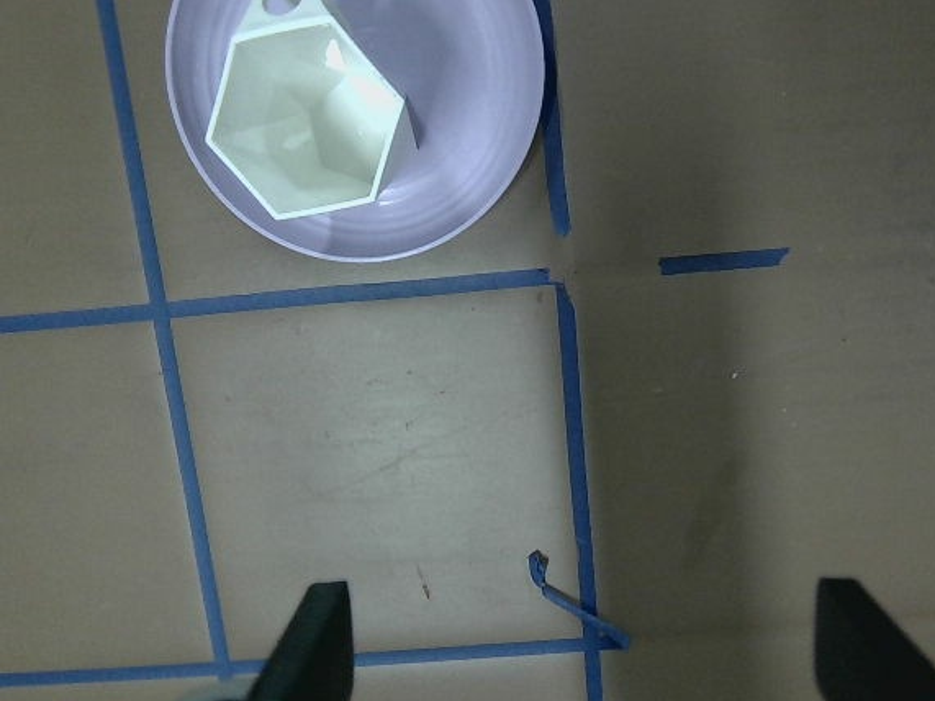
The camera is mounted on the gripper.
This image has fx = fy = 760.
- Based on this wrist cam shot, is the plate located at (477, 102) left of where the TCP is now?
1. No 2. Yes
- 2
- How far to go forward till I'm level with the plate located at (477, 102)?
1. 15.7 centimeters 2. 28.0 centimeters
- 2
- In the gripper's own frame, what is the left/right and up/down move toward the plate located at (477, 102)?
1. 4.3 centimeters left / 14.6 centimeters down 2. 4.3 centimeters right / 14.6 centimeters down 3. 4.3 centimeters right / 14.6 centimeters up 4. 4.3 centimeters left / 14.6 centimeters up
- 4
